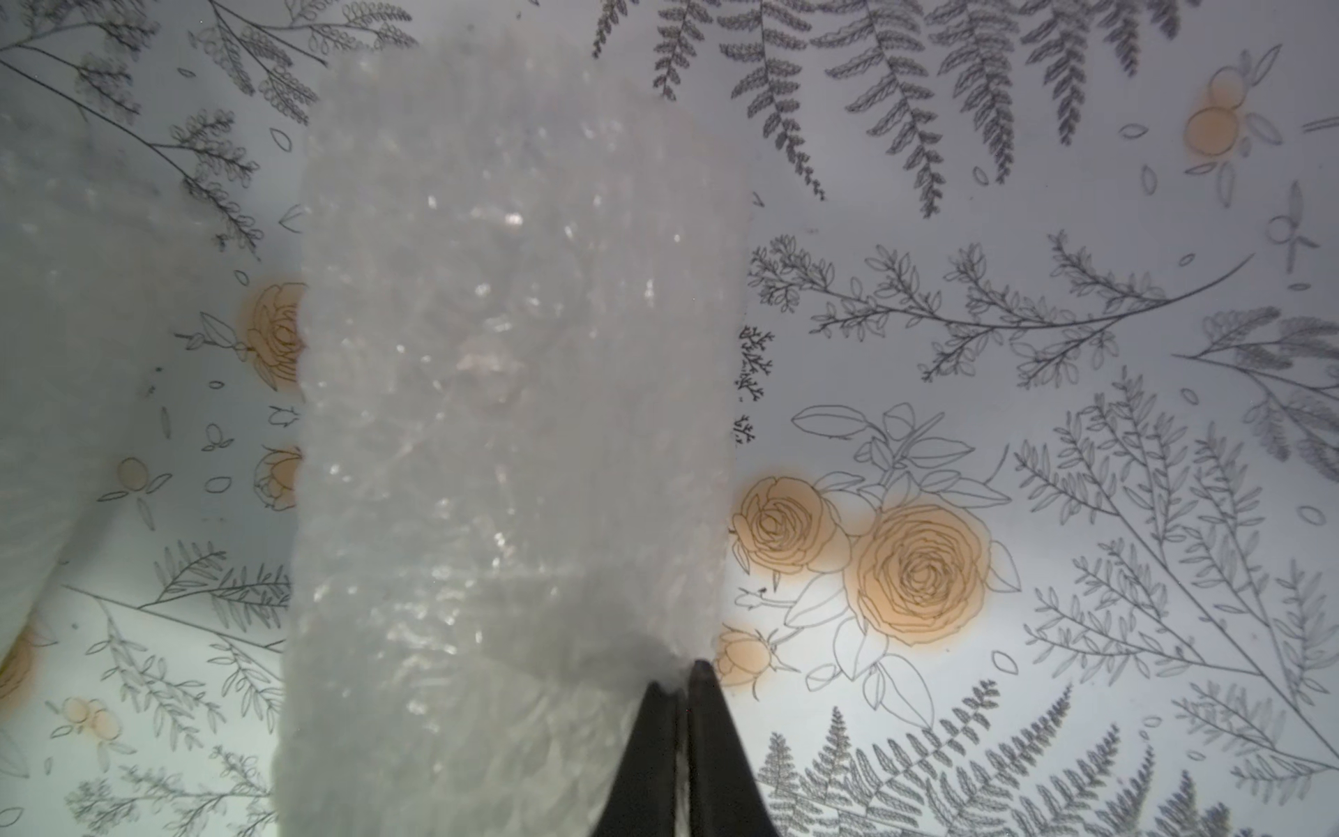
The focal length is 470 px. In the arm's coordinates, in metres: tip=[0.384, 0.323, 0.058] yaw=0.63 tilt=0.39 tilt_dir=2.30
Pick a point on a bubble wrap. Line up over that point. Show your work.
Bubble wrap: at (123, 234)
Where the gripper would land: (678, 689)
Gap right in the image ≈ -0.159 m
Gap up in the image ≈ 0.096 m
Image right, in the arm's axes = (cos(yaw), sin(yaw)) = (cos(0.63), sin(0.63)) = (0.808, 0.589)
Image up, in the arm's axes = (-sin(yaw), cos(yaw)) = (-0.589, 0.808)
Move = gap right × image right + gap up × image up = -0.159 × (0.808, 0.589) + 0.096 × (-0.589, 0.808) = (-0.185, -0.016) m
Goal = tip + move = (0.384, 0.323) + (-0.185, -0.016) = (0.199, 0.307) m
Distance to move = √((-0.185)² + (-0.016)²) = 0.186 m
Already lined up (within 0.02 m)? 0.186 ≥ 0.02, so no
